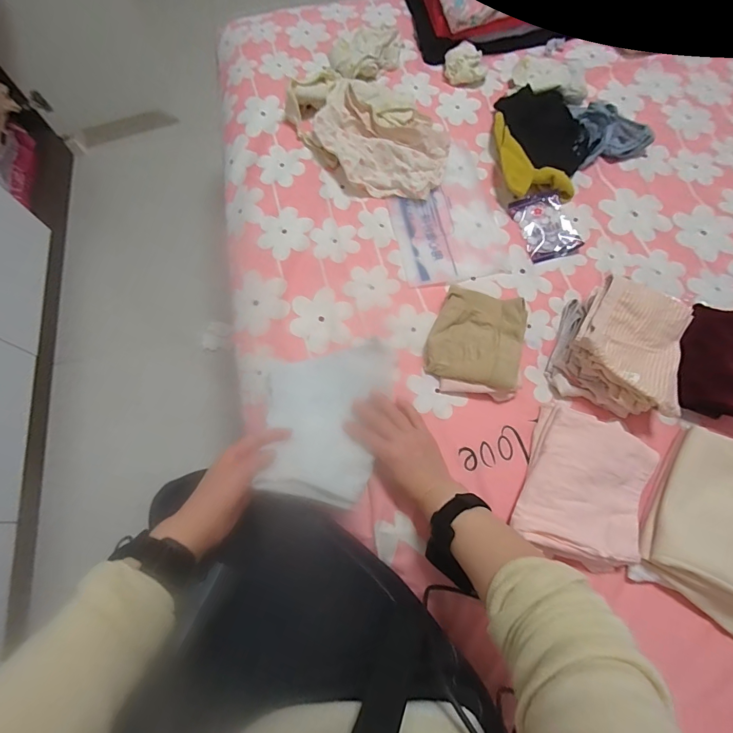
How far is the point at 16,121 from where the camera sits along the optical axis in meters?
1.098

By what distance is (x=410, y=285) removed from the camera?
1.903 feet

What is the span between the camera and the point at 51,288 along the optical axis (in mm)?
1071

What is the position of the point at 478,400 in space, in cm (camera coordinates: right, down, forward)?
(14.9, 4.5, 53.0)

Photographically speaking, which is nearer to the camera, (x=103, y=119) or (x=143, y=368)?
(x=143, y=368)

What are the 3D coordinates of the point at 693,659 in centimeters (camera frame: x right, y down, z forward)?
(36.2, 32.5, 43.9)

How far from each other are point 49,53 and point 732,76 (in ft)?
5.093

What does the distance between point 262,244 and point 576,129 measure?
529 mm

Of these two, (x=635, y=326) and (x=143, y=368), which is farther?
(x=143, y=368)

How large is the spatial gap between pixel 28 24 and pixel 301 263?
1.080 m

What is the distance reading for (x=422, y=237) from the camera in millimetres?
602

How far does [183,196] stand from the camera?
1.586 meters

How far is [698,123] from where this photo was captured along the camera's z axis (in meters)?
0.650

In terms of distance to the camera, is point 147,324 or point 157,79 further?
point 157,79

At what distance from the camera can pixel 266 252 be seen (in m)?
0.597

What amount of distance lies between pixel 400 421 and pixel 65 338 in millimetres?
1056

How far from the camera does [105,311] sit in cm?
106.9

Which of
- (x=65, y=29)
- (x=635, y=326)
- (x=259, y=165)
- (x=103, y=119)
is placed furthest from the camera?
(x=103, y=119)

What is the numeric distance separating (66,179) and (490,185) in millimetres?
1325

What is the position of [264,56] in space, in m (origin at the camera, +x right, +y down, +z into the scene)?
(-0.185, -0.565, 0.721)

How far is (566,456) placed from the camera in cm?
47.6

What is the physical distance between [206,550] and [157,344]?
0.895 meters

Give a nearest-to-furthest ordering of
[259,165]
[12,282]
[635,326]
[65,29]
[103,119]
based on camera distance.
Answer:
[635,326] < [259,165] < [12,282] < [65,29] < [103,119]
